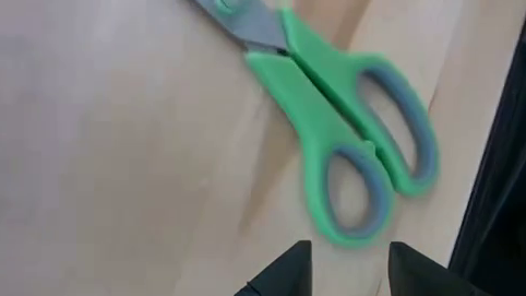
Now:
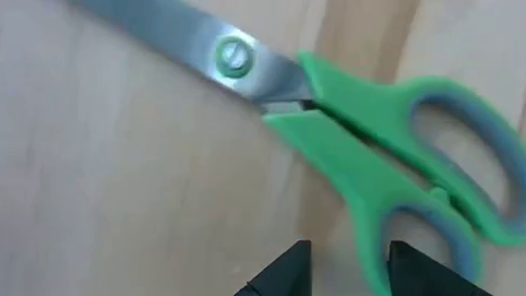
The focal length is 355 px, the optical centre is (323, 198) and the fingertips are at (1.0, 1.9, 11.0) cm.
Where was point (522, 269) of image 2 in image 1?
[417, 218]
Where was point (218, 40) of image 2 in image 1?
out of view
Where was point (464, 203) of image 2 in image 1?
[385, 155]
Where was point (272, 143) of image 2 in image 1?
[247, 82]
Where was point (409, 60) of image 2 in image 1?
[358, 41]
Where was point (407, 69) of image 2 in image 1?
[357, 46]
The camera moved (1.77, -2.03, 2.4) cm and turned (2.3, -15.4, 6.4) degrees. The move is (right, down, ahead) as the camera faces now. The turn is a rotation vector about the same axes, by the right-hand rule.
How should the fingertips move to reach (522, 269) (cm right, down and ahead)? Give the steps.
Same point in image 1: (417, 218)
Lens distortion: small
Without the rotation = (417, 218) rotated by (-2.3, 15.4, -6.4) degrees = (533, 218)
Shift in y = 218 − 269 = -51 px
Pixels from centre = 218 − 198 = 20 px
Depth = (focal length × move down − pixels from centre × move ahead) / shift = (355 × (-2.03) − 20 × 2.4) / (-51) = (-720.65 − 48) / (-51) = -768.65 / (-51) = 15.1 cm
Right of the camera = (x − centre x) × depth / focal length = (522 − 323) × 15.1 / 355 = 8.5 cm
Down from the camera = (y − centre y) × depth / focal length = (269 − 198) × 15.1 / 355 = 3.0 cm
Offset = (right, down, depth) − fingertips = (8.5, 3.0, 15.1) − (1.0, 1.9, 11.0) = (7.5, 1.1, 4.1) cm
Between the fingers? no
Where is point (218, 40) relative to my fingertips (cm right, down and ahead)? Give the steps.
Same point in image 1: out of view, so can't triangulate
Depth ≈ 11.0 cm
Right of the camera = (x − centre x) × depth / focal length = (218 − 323) × 11.0 / 355 = -3.3 cm
Down from the camera = (y − centre y) × depth / focal length = (40 − 198) × 11.0 / 355 = -4.9 cm
Offset = (right, down, depth) − fingertips = (-3.3, -4.9, 11.0) − (1.0, 1.9, 11.0) = (-4.3, -6.8, 0.0) cm
Between the fingers? no
